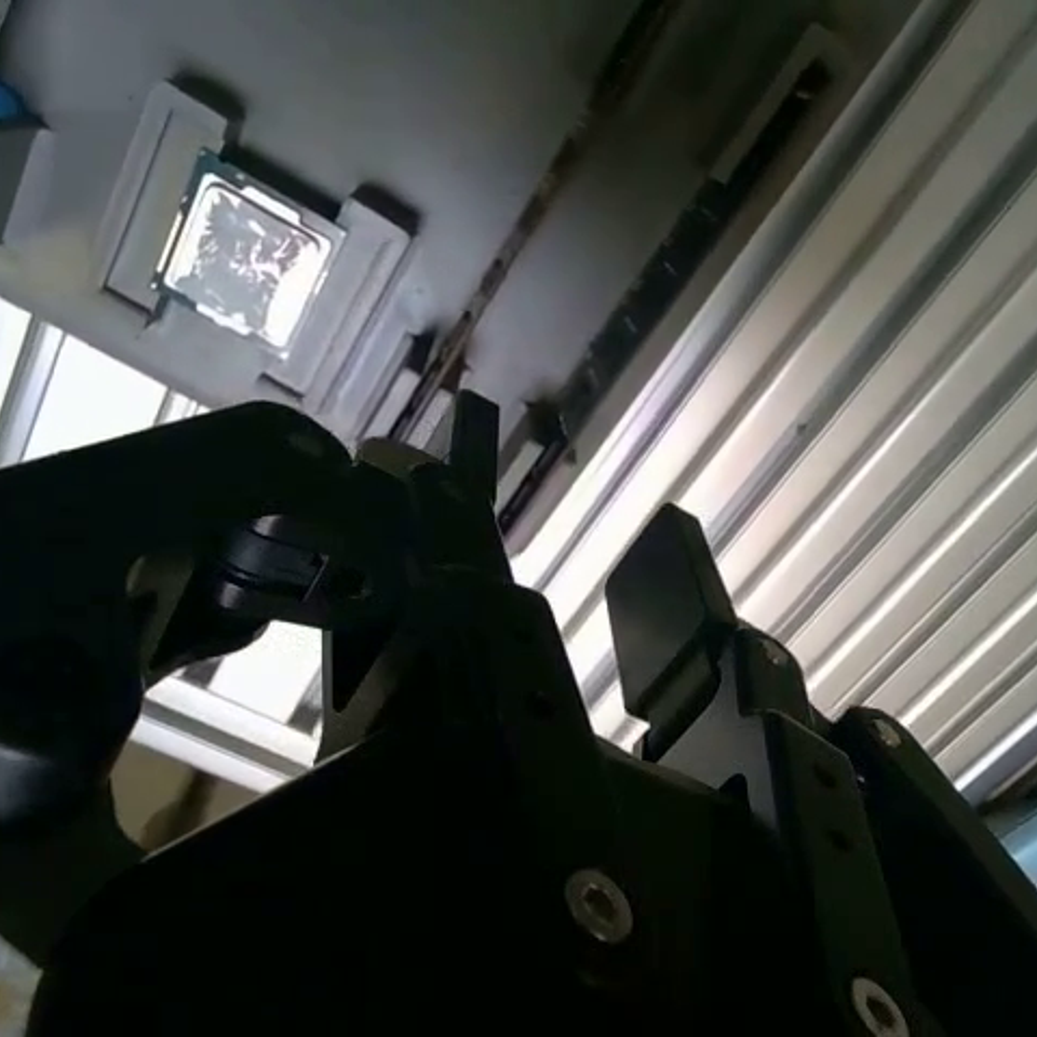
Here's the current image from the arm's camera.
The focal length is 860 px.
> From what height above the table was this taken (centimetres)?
23.0
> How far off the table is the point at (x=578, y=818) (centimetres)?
18.0
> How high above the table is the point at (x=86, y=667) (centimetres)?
17.6
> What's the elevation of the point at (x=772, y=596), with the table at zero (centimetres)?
0.0
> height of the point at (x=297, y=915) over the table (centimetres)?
18.9
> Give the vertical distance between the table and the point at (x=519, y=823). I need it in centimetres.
18.2
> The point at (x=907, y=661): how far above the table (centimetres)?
0.0
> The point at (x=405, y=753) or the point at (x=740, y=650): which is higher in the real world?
point at (x=405, y=753)
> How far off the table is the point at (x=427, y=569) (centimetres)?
14.6
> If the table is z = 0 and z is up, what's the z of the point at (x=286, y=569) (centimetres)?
14.7
